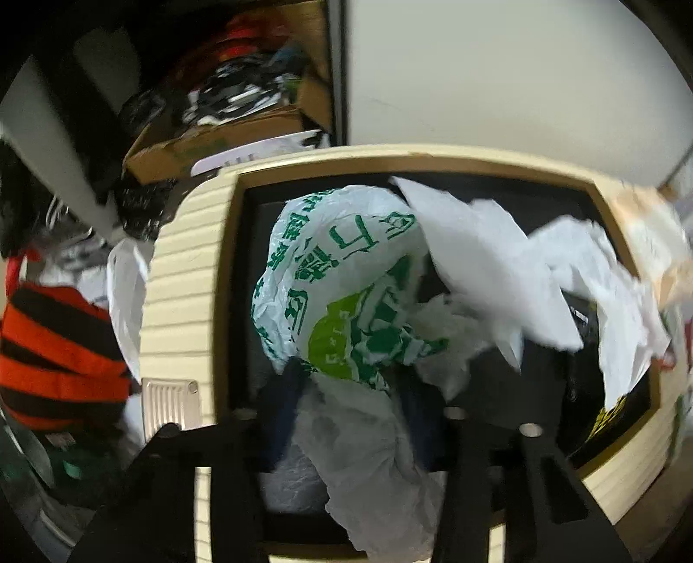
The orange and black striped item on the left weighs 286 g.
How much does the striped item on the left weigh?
286 g
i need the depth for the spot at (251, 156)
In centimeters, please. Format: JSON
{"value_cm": 34.6}
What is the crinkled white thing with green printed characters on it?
It is a thin plastic bag.
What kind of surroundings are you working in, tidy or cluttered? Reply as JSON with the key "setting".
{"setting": "cluttered"}
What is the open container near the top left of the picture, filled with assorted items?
A cardboard box
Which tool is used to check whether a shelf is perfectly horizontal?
A spirit level
